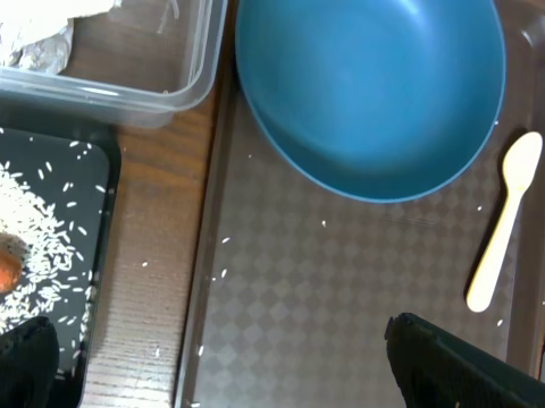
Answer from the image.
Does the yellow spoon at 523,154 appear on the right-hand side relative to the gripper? yes
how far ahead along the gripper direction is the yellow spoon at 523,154 9.1 inches ahead.
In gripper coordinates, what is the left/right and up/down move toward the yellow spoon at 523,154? Move 10.4 inches right and 1.1 inches down.
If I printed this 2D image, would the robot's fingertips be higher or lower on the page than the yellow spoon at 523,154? The robot's fingertips are lower in the 2D image.
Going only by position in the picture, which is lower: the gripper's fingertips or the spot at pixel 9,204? In the picture, the gripper's fingertips appear lower than the spot at pixel 9,204.
